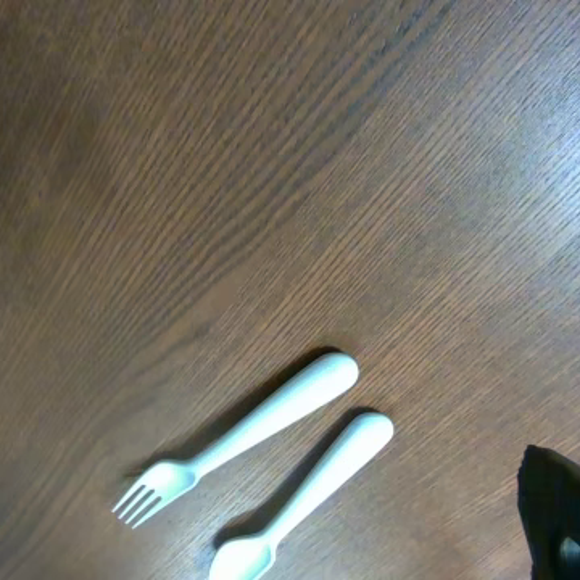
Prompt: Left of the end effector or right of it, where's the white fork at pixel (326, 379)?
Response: Right.

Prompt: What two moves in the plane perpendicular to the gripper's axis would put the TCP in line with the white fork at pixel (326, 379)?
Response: 4.0 cm to the right, 7.0 cm down.

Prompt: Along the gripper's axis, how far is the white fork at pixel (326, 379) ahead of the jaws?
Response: ~13.4 cm.

